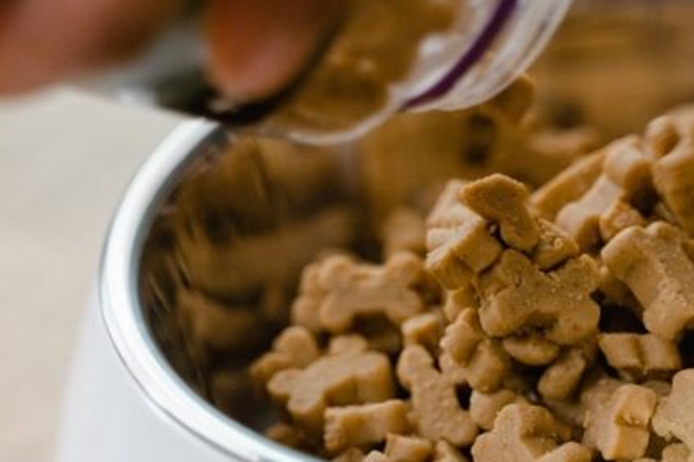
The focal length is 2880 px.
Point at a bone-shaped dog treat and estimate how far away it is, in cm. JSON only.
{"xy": [357, 291], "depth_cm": 43.2}
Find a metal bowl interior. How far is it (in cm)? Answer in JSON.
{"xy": [632, 76], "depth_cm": 47.1}
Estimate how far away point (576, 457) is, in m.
0.388
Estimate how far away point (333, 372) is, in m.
0.419
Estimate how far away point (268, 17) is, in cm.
31.7
